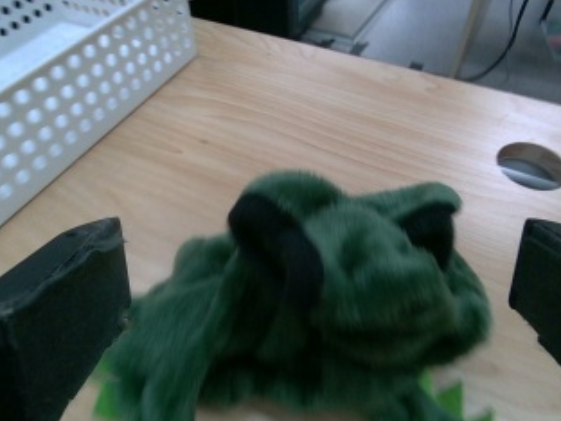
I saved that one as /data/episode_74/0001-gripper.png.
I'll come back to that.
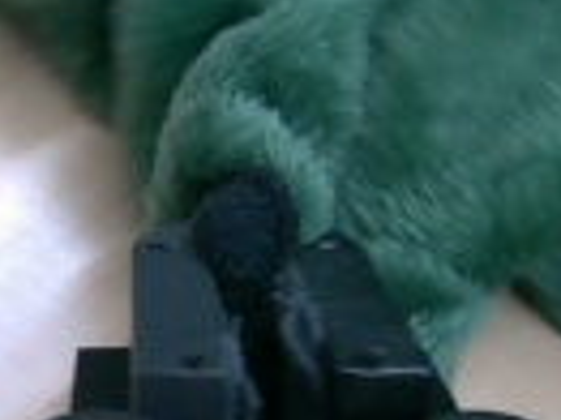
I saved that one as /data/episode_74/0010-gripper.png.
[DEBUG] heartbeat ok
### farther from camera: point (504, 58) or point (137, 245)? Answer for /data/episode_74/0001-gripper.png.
point (504, 58)

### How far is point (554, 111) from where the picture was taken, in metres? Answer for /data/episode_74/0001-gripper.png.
0.326m

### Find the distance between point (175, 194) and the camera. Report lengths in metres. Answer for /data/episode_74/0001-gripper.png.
0.290m

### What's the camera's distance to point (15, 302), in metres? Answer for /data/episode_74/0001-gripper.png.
0.056m

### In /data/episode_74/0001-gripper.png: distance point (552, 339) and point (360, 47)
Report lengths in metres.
1.699m

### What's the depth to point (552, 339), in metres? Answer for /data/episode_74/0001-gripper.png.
0.075m

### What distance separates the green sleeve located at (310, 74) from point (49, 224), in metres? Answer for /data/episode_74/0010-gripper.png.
0.039m

